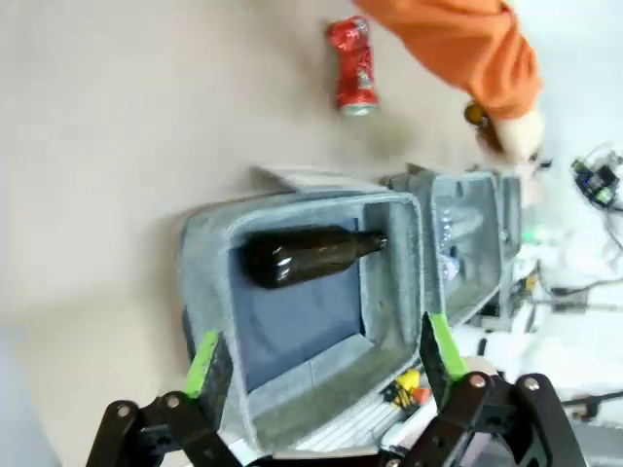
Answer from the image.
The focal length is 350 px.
**Question:** What depth does the camera see the spot at (301,350) at (mm)? Reply in plain English.
**Answer:** In camera coordinates, the spot at (301,350) has a depth of 393 mm.

**Question:** Determine whether the spot at (129,161) or the spot at (431,218) is closer to the camera. Reply in plain English.
**Answer:** Weighing the spot at (129,161) against the spot at (431,218) for camera distance, the nearer is the spot at (129,161).

**Question:** How far is the spot at (495,397) from me, looking through this camera (mm)? Reply in plain English.
**Answer:** The spot at (495,397) sits 91 mm from the camera.

**Question:** Estimate depth: the spot at (58,297). Measure in mm. Reply in plain English.
**Answer:** Looking through the camera, the spot at (58,297) is about 214 mm away.

